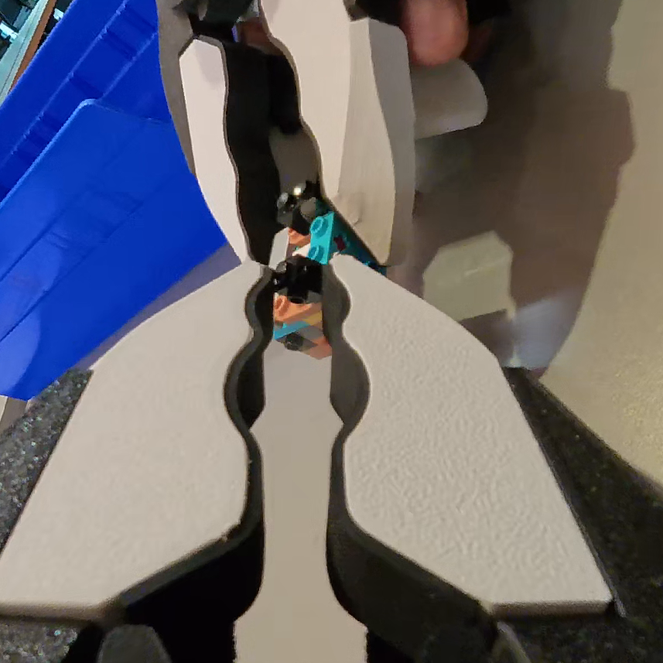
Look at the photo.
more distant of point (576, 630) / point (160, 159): point (160, 159)
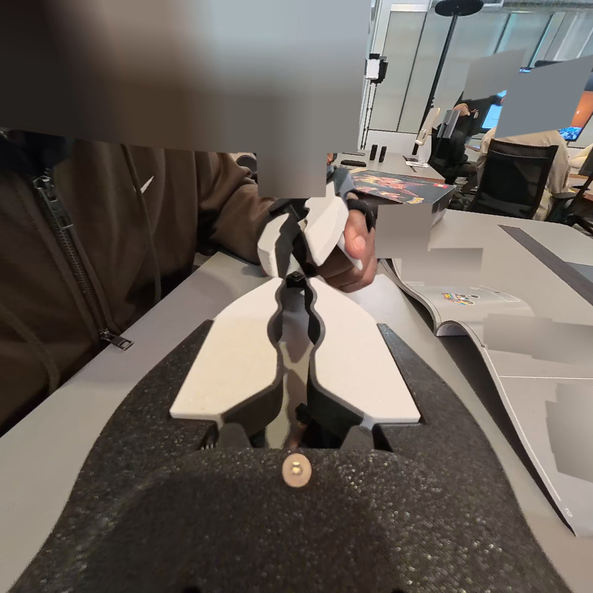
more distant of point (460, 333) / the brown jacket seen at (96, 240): point (460, 333)
